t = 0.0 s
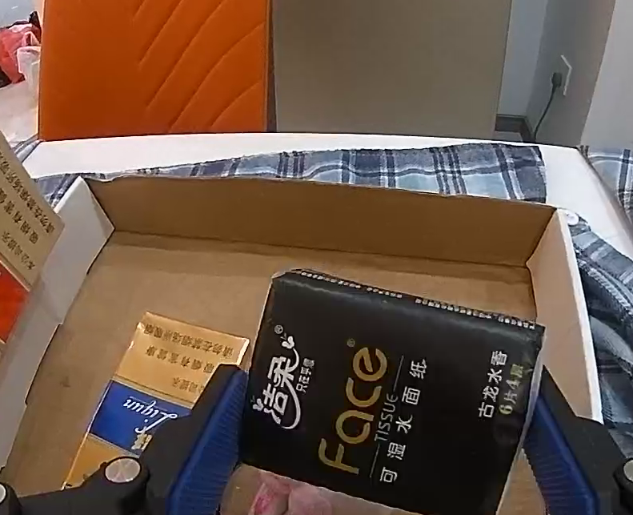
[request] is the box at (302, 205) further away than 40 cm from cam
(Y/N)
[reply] N
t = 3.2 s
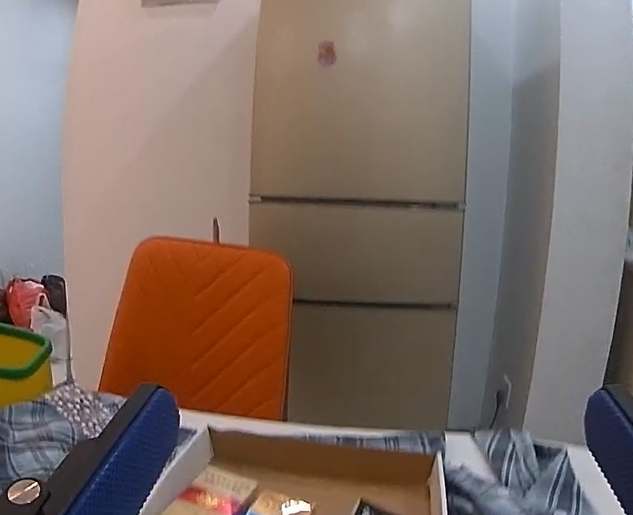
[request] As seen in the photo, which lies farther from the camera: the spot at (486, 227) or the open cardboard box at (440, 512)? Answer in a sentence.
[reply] The spot at (486, 227) is further.
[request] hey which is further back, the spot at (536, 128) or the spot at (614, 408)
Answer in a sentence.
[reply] I think the spot at (536, 128).
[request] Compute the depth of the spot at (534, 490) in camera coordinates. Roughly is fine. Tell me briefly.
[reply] 41 cm from the camera.
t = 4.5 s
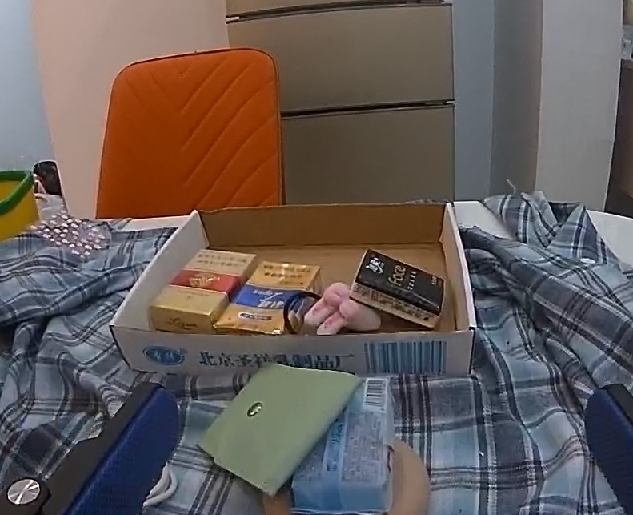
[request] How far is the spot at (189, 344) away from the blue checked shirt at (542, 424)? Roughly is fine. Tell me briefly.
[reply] ~22 cm
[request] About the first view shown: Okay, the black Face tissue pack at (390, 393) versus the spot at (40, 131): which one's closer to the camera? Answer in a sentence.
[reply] The black Face tissue pack at (390, 393) is closest.
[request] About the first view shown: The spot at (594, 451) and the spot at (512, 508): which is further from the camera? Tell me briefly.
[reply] Farther: the spot at (512, 508)
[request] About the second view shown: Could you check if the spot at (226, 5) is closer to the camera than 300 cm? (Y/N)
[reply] Y
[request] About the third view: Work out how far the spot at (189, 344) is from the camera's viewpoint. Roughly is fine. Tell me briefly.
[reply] Maybe 30 cm.
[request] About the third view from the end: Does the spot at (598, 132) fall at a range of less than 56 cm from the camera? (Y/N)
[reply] N
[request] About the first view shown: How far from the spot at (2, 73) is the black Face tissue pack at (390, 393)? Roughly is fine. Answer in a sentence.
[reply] It's about 300 cm.
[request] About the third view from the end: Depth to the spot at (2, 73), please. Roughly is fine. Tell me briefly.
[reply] 223 cm.
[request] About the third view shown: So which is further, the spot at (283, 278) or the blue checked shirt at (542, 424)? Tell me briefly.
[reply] The spot at (283, 278), by depth.
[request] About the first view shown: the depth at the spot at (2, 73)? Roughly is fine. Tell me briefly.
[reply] 224 cm or so.
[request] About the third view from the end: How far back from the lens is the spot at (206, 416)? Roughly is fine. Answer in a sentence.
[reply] It's about 9 cm away.
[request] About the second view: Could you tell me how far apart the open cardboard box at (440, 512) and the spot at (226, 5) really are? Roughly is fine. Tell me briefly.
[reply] Best guess: 170 cm.
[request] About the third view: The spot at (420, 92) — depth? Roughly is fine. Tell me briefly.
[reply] Roughly 107 cm from the viewpoint.
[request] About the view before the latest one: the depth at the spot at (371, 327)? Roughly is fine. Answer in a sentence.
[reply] That's 118 cm.
